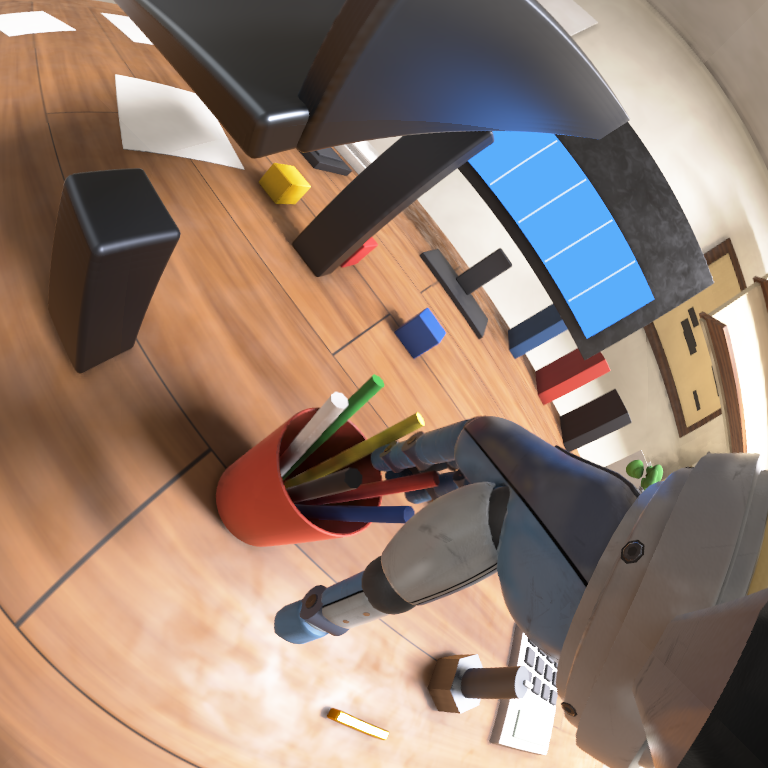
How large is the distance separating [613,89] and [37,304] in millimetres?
2689

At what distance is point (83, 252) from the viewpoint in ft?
0.309

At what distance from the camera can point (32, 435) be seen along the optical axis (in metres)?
0.113

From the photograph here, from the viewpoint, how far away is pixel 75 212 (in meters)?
0.088

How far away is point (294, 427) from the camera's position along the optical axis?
0.191 metres

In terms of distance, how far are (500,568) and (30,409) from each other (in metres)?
0.239

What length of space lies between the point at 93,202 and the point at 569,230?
2.923 ft

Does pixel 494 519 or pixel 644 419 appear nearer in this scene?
pixel 494 519

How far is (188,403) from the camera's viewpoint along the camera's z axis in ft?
0.685

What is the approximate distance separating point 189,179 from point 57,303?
0.854 ft

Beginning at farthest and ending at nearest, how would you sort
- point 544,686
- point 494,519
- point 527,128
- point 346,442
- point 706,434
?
1. point 706,434
2. point 544,686
3. point 346,442
4. point 527,128
5. point 494,519

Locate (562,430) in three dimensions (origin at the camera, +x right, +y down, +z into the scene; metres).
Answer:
(0.715, 0.186, 1.207)

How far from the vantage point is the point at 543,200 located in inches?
26.78

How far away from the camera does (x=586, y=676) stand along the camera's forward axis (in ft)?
0.097

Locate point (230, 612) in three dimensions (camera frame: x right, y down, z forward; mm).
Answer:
(-95, 142, 160)

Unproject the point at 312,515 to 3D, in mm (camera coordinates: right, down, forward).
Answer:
(-38, 70, 167)

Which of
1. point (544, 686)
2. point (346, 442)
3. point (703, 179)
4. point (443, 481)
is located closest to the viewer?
point (443, 481)

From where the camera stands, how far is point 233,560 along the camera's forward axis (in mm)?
181

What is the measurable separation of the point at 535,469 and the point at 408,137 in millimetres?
351

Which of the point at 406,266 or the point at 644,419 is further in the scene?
the point at 644,419

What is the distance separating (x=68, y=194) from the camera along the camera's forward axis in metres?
0.086

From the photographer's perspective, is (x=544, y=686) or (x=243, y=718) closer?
(x=243, y=718)

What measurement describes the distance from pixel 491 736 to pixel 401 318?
618 millimetres
